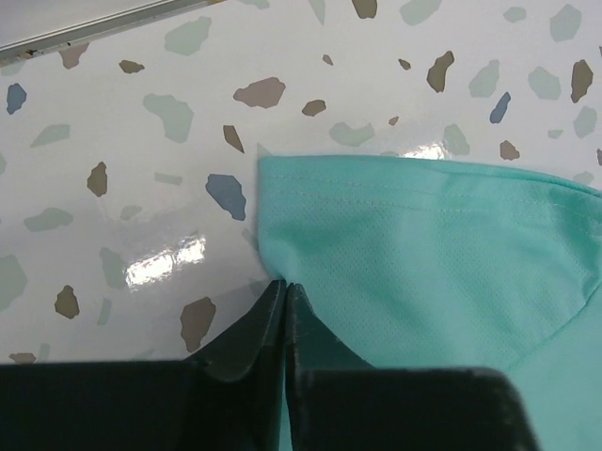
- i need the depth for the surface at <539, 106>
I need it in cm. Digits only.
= 17.2
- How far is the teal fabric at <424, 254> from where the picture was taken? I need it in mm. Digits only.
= 157
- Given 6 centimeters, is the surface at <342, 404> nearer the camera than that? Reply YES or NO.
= YES
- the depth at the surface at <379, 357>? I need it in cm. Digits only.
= 15.7
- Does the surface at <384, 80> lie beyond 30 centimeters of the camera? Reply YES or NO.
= NO
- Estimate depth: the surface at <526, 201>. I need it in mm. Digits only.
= 167
